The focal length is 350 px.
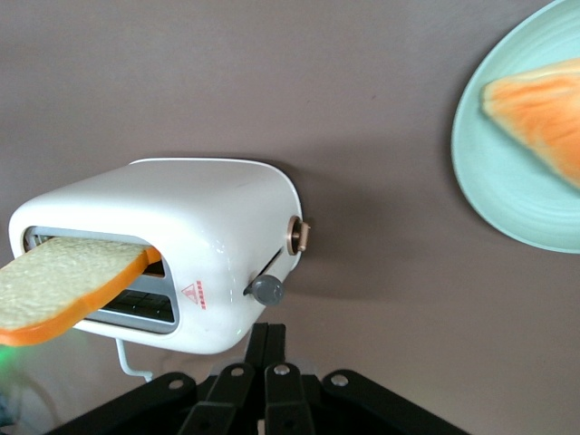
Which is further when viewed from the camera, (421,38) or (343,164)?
(343,164)

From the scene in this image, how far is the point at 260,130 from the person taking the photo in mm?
358

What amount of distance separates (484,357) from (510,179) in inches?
7.79

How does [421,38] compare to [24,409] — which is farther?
[24,409]

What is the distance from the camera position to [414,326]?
0.38m

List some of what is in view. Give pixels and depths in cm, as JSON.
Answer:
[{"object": "brass knob", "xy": [298, 236], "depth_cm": 34.4}, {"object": "grey button", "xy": [267, 289], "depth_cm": 24.9}]

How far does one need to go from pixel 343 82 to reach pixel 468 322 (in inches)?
10.76

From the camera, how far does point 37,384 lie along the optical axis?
2.251 feet

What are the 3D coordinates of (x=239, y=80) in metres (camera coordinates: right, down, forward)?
(-0.054, -0.138, 0.346)

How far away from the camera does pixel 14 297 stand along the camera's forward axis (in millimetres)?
236

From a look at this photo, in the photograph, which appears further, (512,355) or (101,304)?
(512,355)

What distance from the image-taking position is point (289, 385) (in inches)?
4.00

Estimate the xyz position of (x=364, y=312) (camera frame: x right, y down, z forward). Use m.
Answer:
(0.080, 0.107, 0.397)

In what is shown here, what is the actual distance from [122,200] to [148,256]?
0.153 ft

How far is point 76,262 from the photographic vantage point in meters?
0.27

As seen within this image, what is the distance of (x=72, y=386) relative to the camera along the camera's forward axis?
2.122 ft

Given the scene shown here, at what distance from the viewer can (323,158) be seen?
34.8 centimetres

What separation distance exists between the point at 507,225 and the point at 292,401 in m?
0.29
